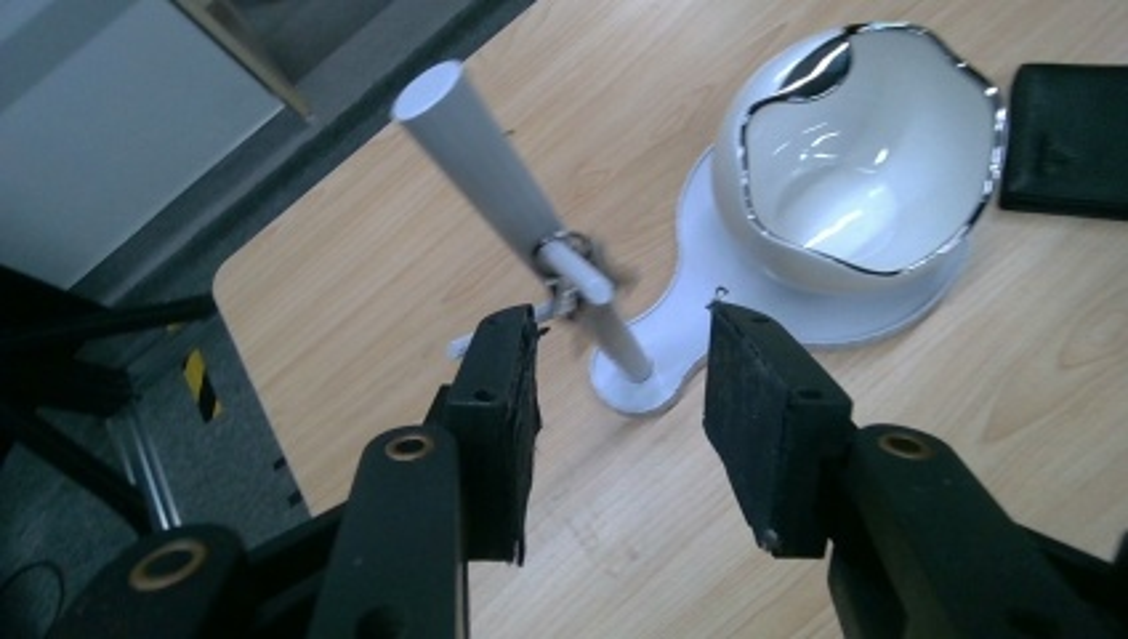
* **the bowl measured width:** 5 inches
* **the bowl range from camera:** 14 inches
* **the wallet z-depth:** 13 inches
